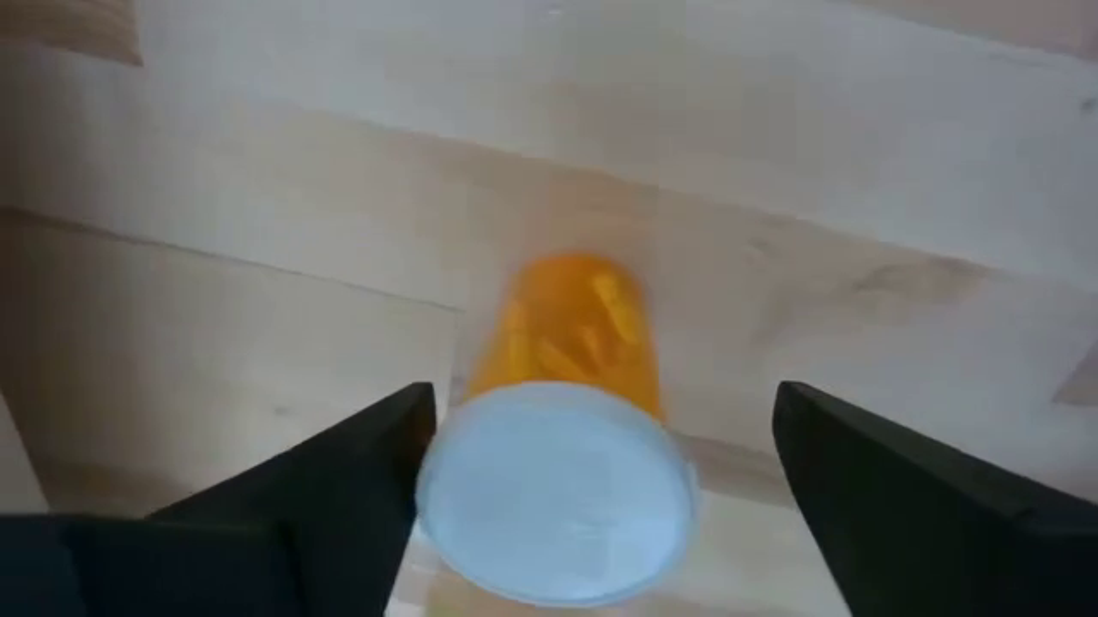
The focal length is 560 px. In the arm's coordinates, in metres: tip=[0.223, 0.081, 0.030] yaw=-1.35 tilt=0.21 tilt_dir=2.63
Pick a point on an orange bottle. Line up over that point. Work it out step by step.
Orange bottle: pixel (567, 345)
Where the gripper would land: (606, 405)
Offset right in the image ≈ -0.008 m
Offset up in the image ≈ 0.014 m
Image right, in the arm's axes = (cos(yaw), sin(yaw)) = (cos(-1.35), sin(-1.35)) = (0.219, -0.976)
Image up, in the arm's axes = (-sin(yaw), cos(yaw)) = (0.976, 0.219)
Move = offset right * image right + offset up * image up = -0.008 * (0.219, -0.976) + 0.014 * (0.976, 0.219) = (0.012, 0.011) m
New position = tip + move = (0.223, 0.081) + (0.012, 0.011) = (0.235, 0.092) m
Length of the move = sqrt(0.012^2 + 0.011^2) = 0.016 m
Lined up to begin with (within 0.02 m)? 0.016 < 0.02, so yes
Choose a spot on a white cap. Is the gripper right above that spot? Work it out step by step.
White cap: pixel (558, 494)
Where the gripper would land: (606, 405)
Offset right in the image ≈ -0.006 m
Offset up in the image ≈ 0.006 m (as if seen from straight overhead; perspective puts the point's pixel below the landing spot)
Image right, in the arm's axes = (cos(yaw), sin(yaw)) = (cos(-1.35), sin(-1.35)) = (0.219, -0.976)
Image up, in the arm's axes = (-sin(yaw), cos(yaw)) = (0.976, 0.219)
Move = offset right * image right + offset up * image up = -0.006 * (0.219, -0.976) + 0.006 * (0.976, 0.219) = (0.005, 0.007) m
New position = tip + move = (0.223, 0.081) + (0.005, 0.007) = (0.228, 0.088) m
Length of the move = sqrt(0.005^2 + 0.007^2) = 0.009 m
Lined up (within 0.02 m)? 0.009 < 0.02, so yes
